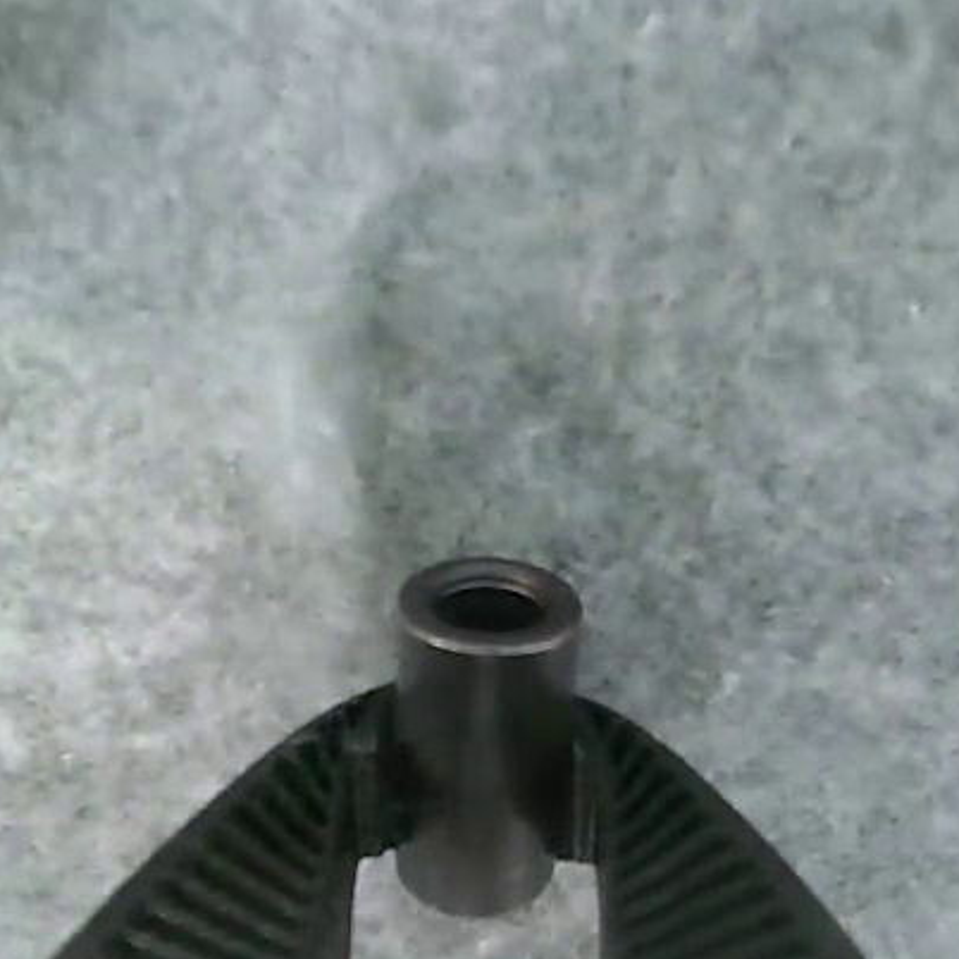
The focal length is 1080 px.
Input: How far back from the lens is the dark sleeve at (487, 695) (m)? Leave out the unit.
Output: 0.11
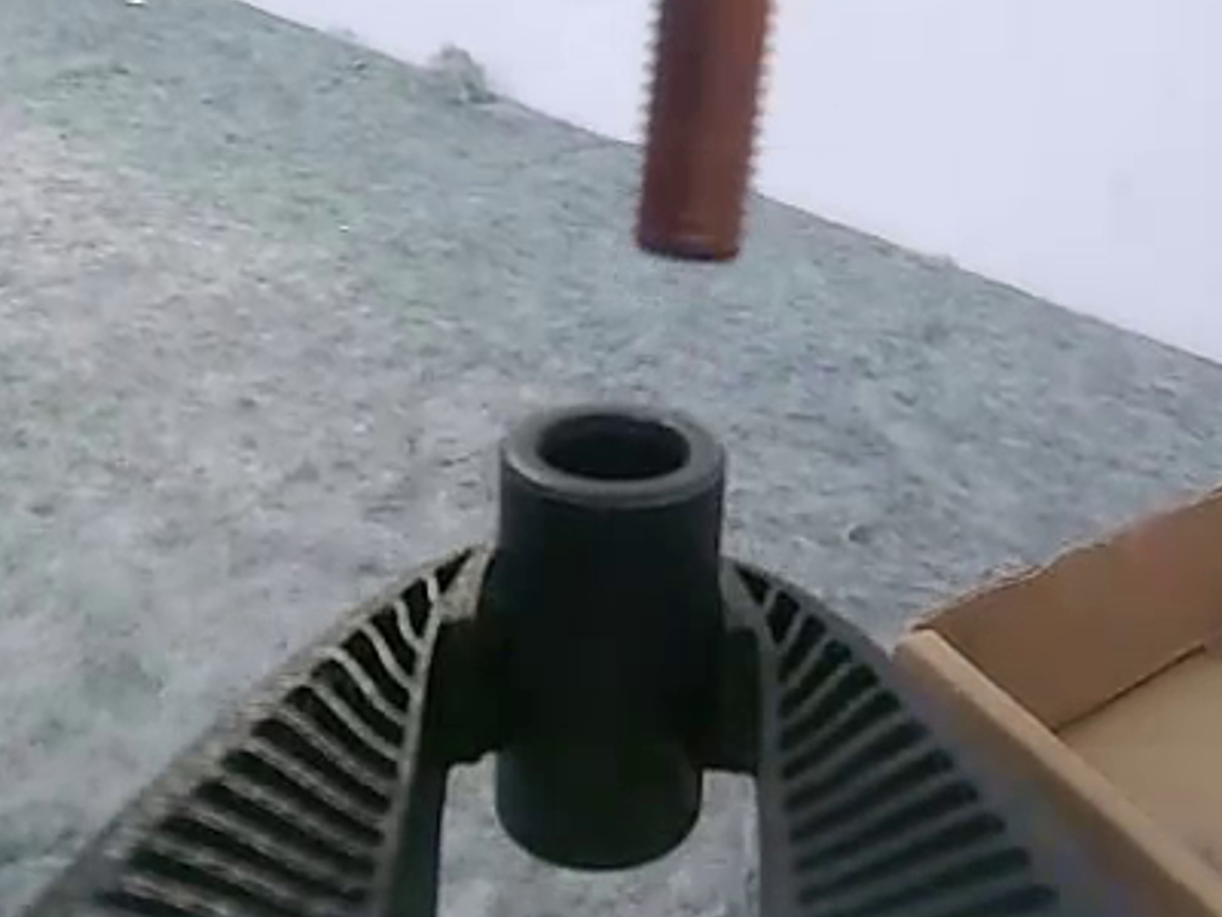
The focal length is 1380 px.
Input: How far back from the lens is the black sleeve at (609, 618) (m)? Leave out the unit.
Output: 0.11
